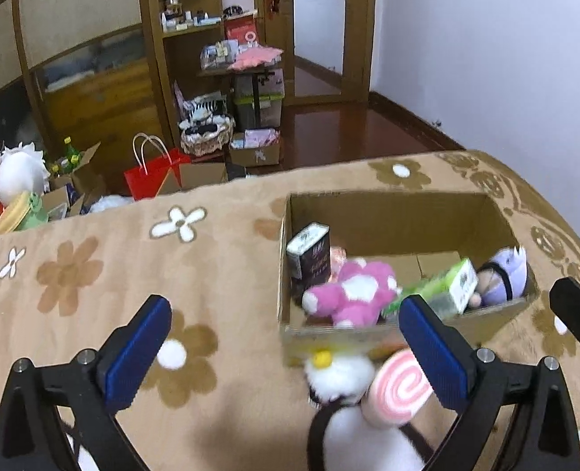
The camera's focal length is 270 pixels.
Q1. how far is it the surface at x=425, y=350 to the pink plush @ x=351, y=292
Use a full sentence.
A1. Measured in 3D, the distance from the surface at x=425, y=350 to the pink plush @ x=351, y=292 is 15.8 cm.

Q2. Of the surface at x=374, y=111 and the surface at x=146, y=168, which has the smaller depth? Use a full sentence.
A2. Between the surface at x=374, y=111 and the surface at x=146, y=168, the one more in the foreground is the surface at x=146, y=168.

Q3. Tell me which of the pink plush @ x=351, y=292 and the surface at x=390, y=149 is more distant from the lens. Use a full sentence.
A3. Of the two, the pink plush @ x=351, y=292 and the surface at x=390, y=149, the farther is the surface at x=390, y=149.

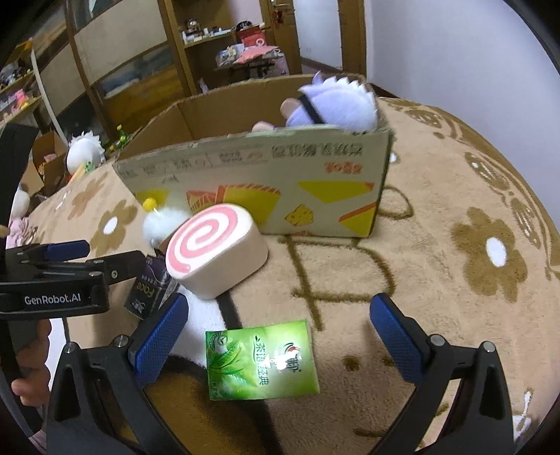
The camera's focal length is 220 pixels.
Q4. how far is it the swirl roll @ x=214, y=250 to the green tissue pack @ x=260, y=360
Use a full sentence.
A4. Measured in 3D, the distance from the swirl roll @ x=214, y=250 to the green tissue pack @ x=260, y=360 is 8.4 cm.

Q5. Of the doll @ x=332, y=105 and the swirl roll @ x=214, y=250, which has the smaller depth? Use a full sentence.
A5. Between the doll @ x=332, y=105 and the swirl roll @ x=214, y=250, the one more in the foreground is the doll.

Q6. Tell me which of the surface at x=290, y=392 and the box @ x=265, y=185 is more distant from the lens. Use a full sentence.
A6. Of the two, the surface at x=290, y=392 and the box @ x=265, y=185, the farther is the box @ x=265, y=185.

